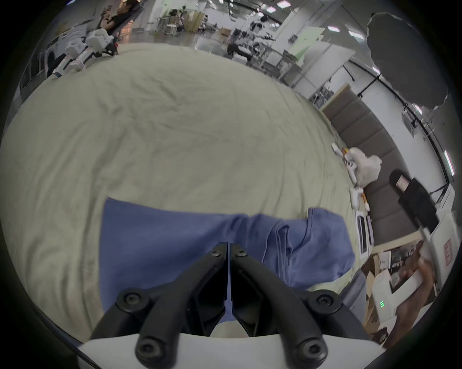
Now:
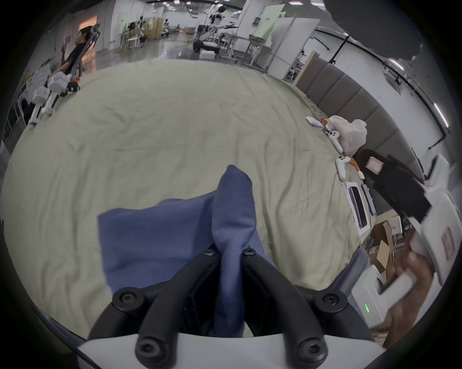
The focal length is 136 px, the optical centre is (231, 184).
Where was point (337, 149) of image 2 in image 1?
[352, 179]
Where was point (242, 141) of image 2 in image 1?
[286, 154]
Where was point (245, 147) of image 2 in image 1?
[289, 161]
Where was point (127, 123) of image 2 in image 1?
[177, 102]
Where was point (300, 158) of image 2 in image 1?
[327, 181]
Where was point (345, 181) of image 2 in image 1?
[356, 210]
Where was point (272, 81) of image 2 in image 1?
[304, 102]
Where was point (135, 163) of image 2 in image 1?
[188, 146]
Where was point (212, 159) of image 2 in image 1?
[264, 164]
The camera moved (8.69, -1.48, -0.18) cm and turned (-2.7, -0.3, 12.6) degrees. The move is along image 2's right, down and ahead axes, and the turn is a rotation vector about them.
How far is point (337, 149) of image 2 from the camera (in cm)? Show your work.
Same point in image 1: (352, 179)
Lens distortion: too large to triangulate
Depth by eye ≈ 50.0 cm
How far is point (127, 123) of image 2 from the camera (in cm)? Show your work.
Same point in image 1: (177, 102)
Lens distortion: too large to triangulate
Depth by eye ≈ 22.4 cm
